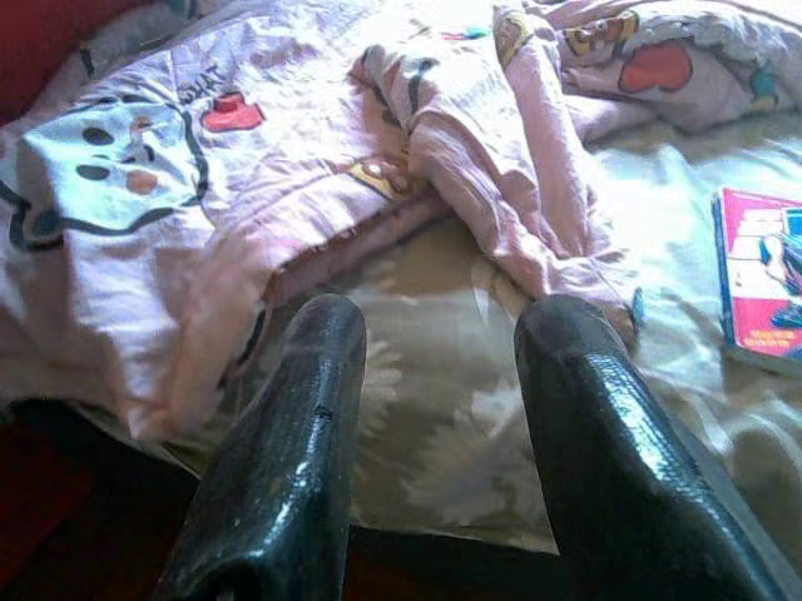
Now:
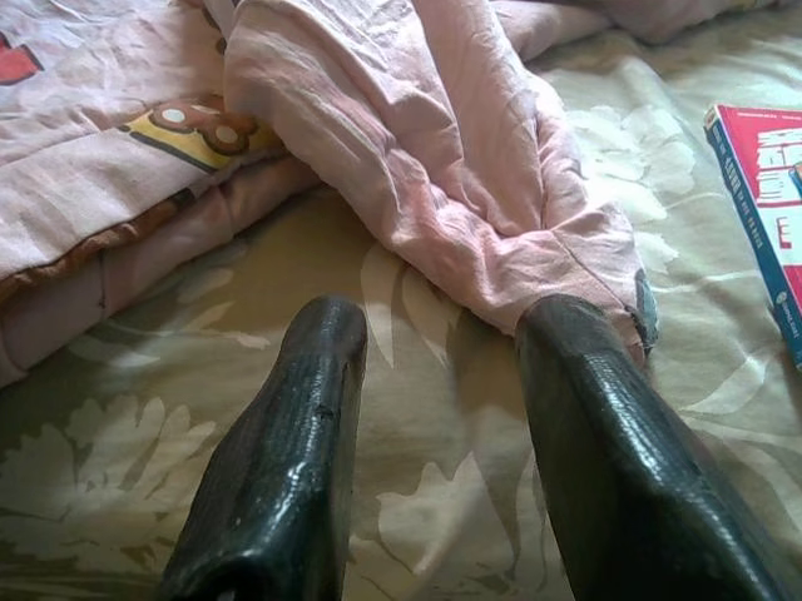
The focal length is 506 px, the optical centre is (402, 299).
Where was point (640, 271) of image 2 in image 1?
[639, 287]
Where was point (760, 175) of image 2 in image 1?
[736, 239]
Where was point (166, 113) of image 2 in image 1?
[371, 167]
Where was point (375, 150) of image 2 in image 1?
[490, 201]
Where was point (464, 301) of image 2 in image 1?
[532, 292]
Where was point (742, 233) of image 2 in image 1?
[716, 274]
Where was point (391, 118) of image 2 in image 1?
[500, 183]
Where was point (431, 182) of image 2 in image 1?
[520, 222]
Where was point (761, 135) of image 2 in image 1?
[747, 212]
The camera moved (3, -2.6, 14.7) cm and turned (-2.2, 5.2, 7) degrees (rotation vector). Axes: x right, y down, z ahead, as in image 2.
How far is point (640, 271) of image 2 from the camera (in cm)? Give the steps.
In image 1: (639, 287)
Lens distortion: small
With the camera's turn undone = (639, 287) rotated by (2.2, -5.2, -7) degrees = (582, 243)
Disparity in x = 582 - 640 = -58 px
Pixels from centre = 582 - 402 = 180 px
Depth = (focal length × move right - pixels from centre × move ahead) / disparity = (506 × 3 - 180 × 14.7) / (-58) = (1518 - 2646) / (-58) = -1128 / (-58) = 19.4 cm
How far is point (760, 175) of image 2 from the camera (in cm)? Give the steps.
In image 1: (736, 239)
Lens distortion: small
With the camera's turn undone = (736, 239) rotated by (2.2, -5.2, -7) degrees = (665, 187)
Disparity in x = 665 - 760 = -95 px
Pixels from centre = 665 - 402 = 263 px
Depth = (focal length × move right - pixels from centre × move ahead) / disparity = (506 × 3 - 263 × 14.7) / (-95) = (1518 - 3866.1) / (-95) = -2348.1 / (-95) = 24.7 cm
